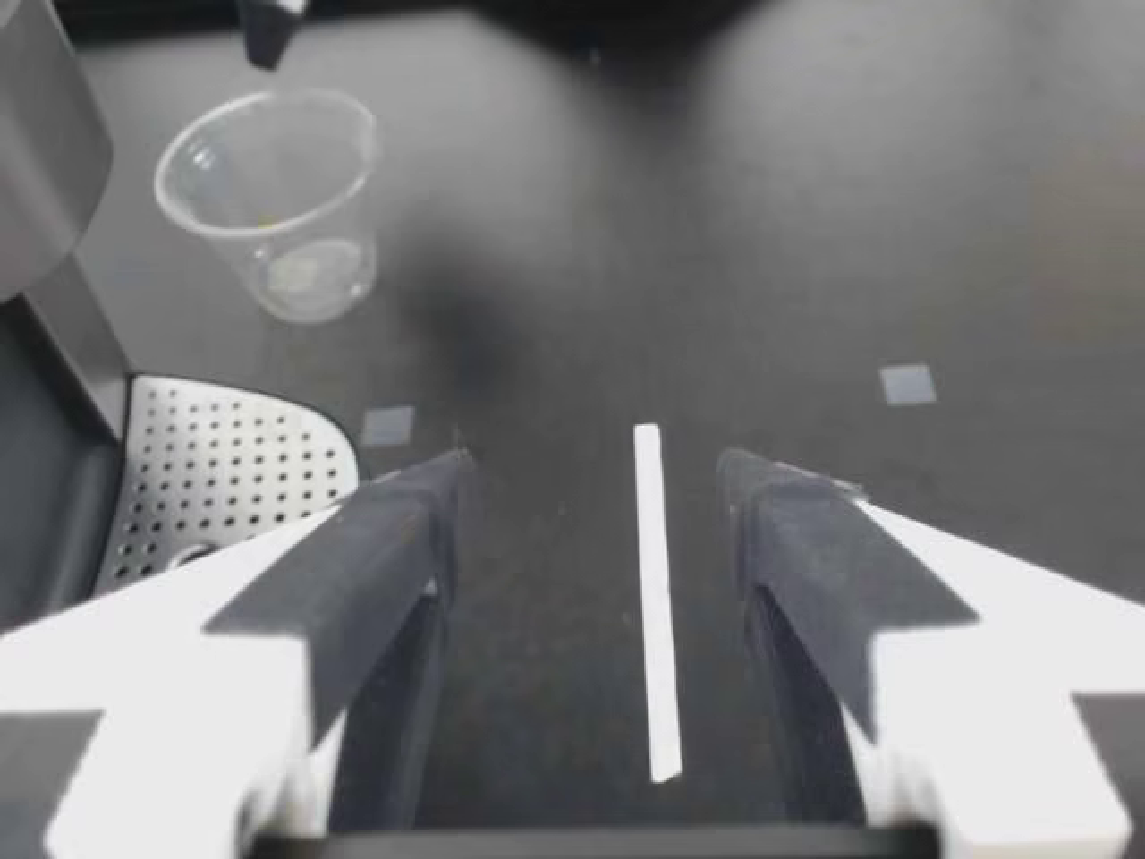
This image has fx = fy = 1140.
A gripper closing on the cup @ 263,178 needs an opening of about 0.082 m.
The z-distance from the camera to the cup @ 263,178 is 0.503 m.
